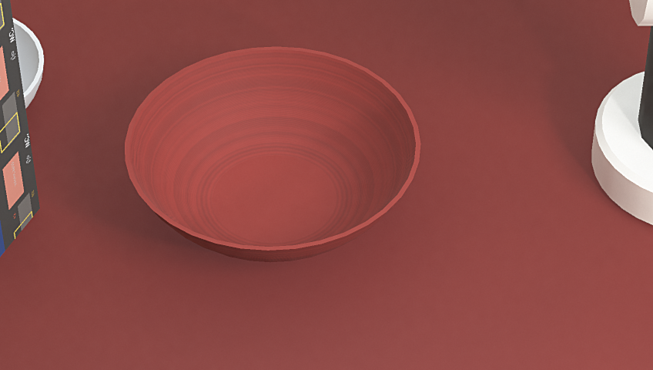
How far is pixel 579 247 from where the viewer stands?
1.284 metres

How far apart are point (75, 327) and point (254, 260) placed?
0.379 feet

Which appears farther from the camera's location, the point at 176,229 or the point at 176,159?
the point at 176,159

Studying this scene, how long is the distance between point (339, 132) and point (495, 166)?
0.104 metres

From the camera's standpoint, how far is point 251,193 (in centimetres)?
131.4

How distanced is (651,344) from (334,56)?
0.281 m

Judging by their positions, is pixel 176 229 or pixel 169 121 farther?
pixel 169 121

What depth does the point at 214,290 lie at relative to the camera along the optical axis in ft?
4.133

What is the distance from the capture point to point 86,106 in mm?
1379

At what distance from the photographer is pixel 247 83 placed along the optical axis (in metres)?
1.345

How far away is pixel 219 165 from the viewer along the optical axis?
1.331m

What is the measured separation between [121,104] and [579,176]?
0.310 meters

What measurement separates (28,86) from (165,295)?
0.201 m

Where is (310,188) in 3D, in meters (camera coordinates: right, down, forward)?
(-0.010, 0.002, 1.317)

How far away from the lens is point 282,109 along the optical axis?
1.348 m

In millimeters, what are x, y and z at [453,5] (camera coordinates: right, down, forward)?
(90, -127, 1454)

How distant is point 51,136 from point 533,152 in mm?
318

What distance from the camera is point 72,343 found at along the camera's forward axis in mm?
1229

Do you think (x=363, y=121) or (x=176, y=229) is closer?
(x=176, y=229)

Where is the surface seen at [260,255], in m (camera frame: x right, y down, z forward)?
(-0.039, 0.042, 1.221)

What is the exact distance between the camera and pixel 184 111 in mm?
1328
